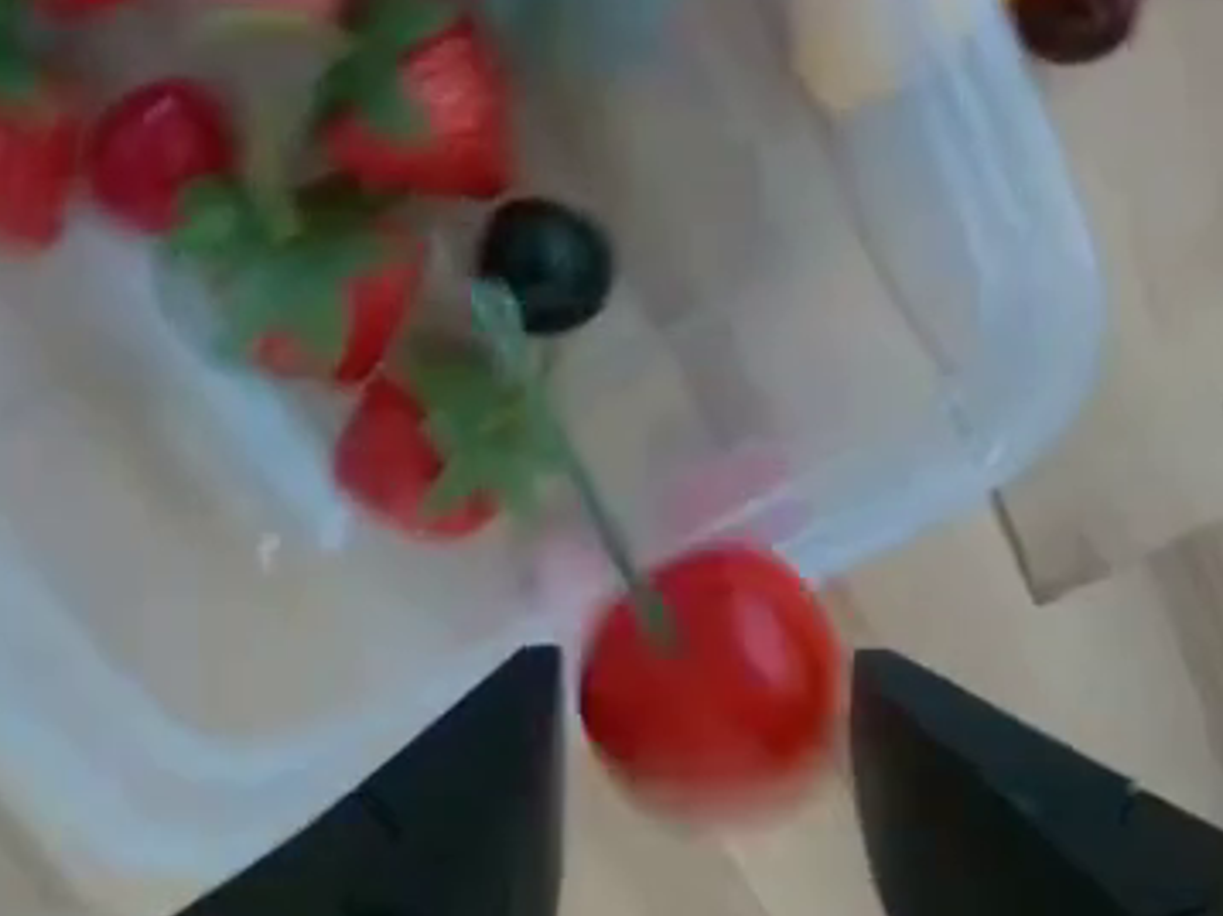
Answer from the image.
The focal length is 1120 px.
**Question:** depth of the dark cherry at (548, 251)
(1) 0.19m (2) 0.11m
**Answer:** 1

